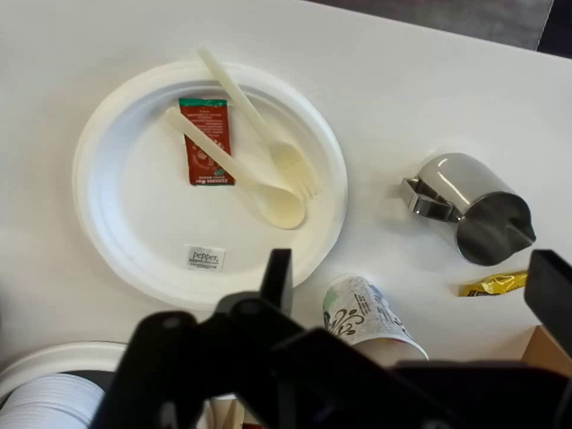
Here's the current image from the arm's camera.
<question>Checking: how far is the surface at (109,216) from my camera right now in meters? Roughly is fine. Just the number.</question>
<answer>0.38</answer>
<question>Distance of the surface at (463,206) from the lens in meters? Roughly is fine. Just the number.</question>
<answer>0.33</answer>
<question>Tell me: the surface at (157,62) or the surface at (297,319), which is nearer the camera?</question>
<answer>surface at (157,62)</answer>
